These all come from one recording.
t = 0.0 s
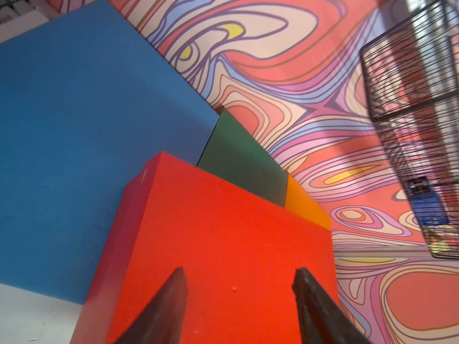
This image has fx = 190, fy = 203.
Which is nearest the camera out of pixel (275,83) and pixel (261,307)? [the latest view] pixel (261,307)
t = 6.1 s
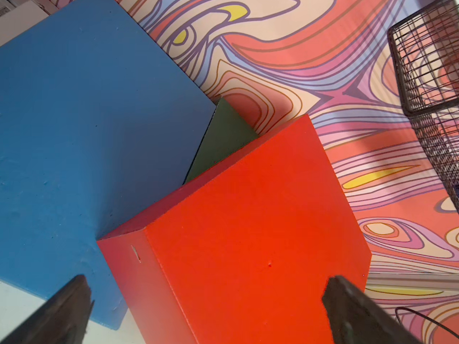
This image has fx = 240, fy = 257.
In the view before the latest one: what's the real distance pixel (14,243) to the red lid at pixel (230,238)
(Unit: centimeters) ~19.7 cm
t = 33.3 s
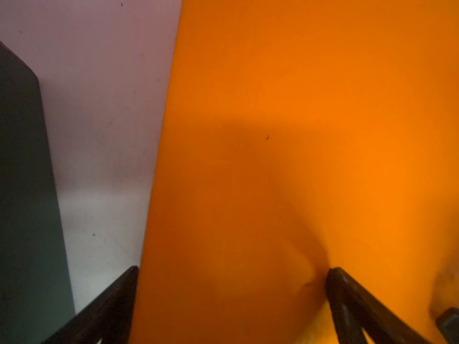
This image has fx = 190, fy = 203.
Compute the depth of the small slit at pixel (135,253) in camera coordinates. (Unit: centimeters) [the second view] ~18.9 cm
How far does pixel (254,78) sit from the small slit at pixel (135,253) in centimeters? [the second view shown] ~35.2 cm
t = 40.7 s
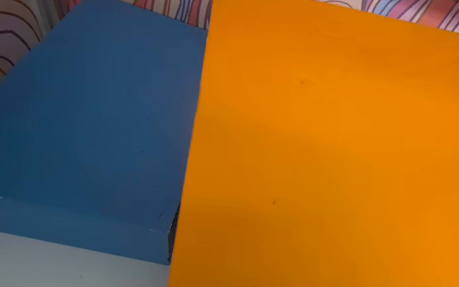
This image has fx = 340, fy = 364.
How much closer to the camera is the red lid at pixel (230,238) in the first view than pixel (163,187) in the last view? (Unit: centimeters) 23.6 cm
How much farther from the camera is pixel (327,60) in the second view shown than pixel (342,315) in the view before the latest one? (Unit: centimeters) 30.4 cm
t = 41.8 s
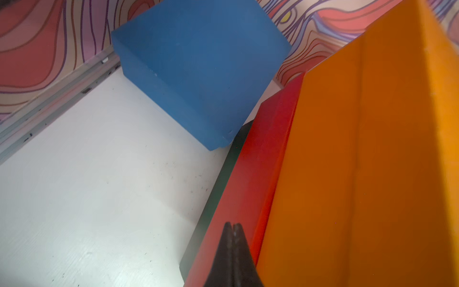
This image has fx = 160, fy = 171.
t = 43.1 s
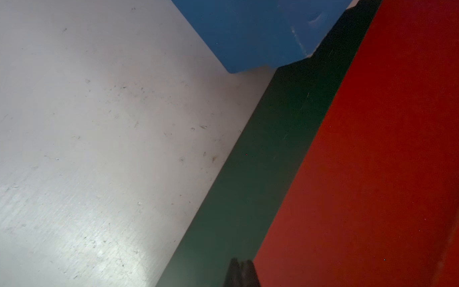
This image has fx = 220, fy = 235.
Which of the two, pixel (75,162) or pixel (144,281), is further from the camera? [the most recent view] pixel (144,281)
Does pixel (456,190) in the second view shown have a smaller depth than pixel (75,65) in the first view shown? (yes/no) no
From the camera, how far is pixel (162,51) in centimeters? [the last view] ~20.9 cm
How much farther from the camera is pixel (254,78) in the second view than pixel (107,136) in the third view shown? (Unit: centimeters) 27.4 cm
